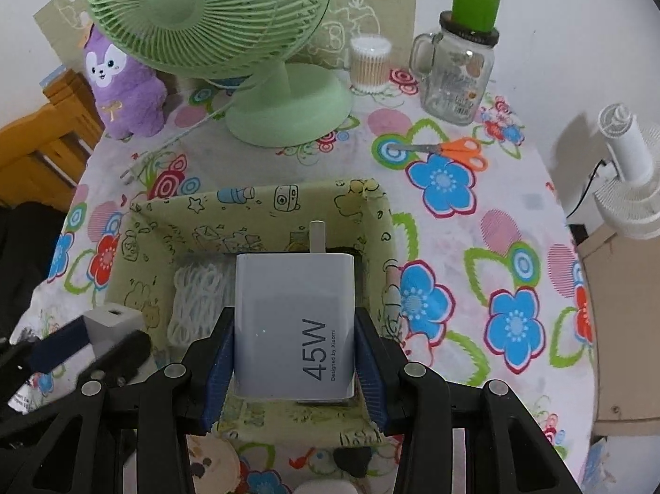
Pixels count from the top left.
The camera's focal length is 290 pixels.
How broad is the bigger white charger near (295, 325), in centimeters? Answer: Roughly 4.5 cm
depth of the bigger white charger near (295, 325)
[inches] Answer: Roughly 4.0 in
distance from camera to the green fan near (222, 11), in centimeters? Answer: Roughly 15.0 cm
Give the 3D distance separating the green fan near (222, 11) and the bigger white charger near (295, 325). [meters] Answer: Roughly 0.205 m
